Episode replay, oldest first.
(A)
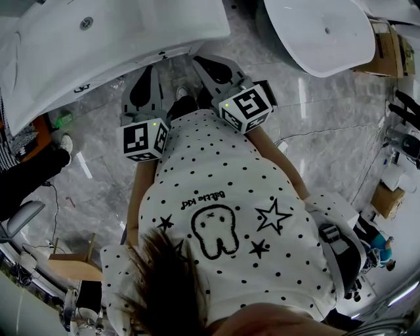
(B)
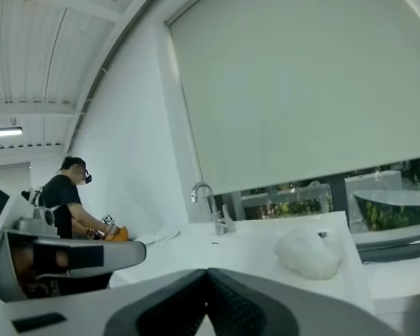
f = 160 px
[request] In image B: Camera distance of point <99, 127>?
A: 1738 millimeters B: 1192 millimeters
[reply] A
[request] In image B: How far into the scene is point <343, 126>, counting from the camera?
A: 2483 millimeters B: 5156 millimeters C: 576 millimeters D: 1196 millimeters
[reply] C
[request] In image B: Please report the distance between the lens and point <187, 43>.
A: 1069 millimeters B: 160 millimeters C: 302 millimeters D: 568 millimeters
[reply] A
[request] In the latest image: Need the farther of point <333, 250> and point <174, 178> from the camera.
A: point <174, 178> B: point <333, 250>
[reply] A
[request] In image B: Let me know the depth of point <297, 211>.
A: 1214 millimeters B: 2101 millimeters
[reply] A
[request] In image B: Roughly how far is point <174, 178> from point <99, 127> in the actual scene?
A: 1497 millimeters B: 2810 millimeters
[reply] A
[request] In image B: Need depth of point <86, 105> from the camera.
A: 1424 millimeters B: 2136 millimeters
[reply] B
